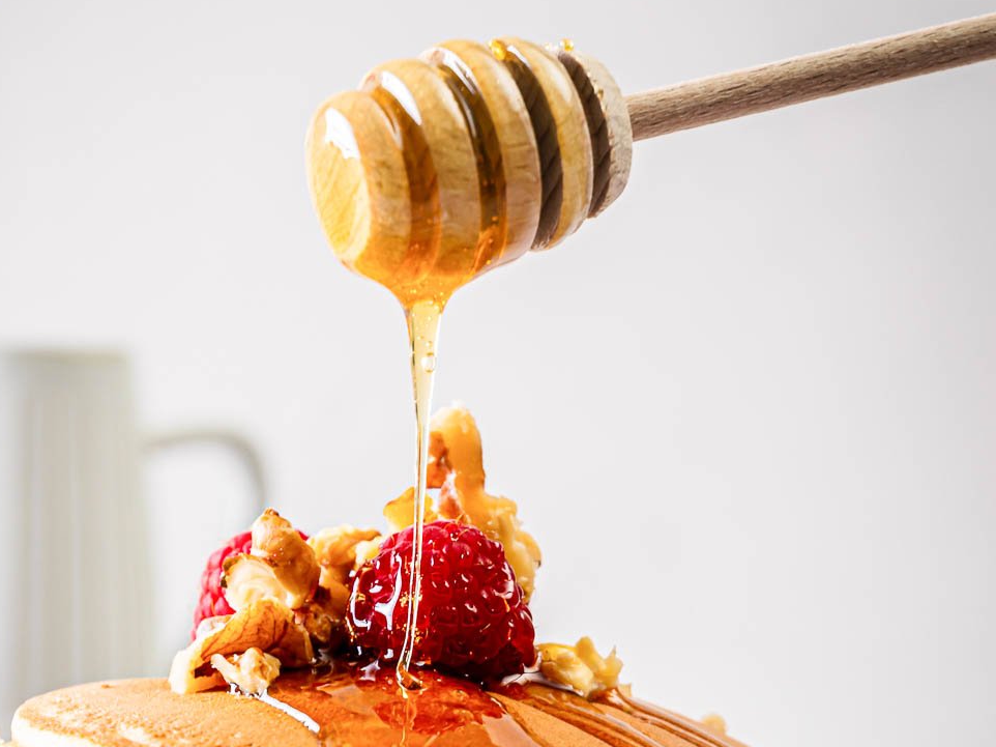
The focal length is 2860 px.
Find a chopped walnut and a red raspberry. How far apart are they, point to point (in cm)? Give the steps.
Chopped walnut: at (273, 608), depth ≈ 36.7 cm
Red raspberry: at (447, 604), depth ≈ 36.7 cm
Difference in the image plane ≈ 2.2 cm
Depth difference = 36.7 − 36.7 = 0.0 cm
Distance = √(difference in the image plane² + depth difference²) = √(2.2² + 0.0²) = 2.2 cm
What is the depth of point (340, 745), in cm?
34.3
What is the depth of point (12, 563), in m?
0.580
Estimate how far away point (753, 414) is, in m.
0.779
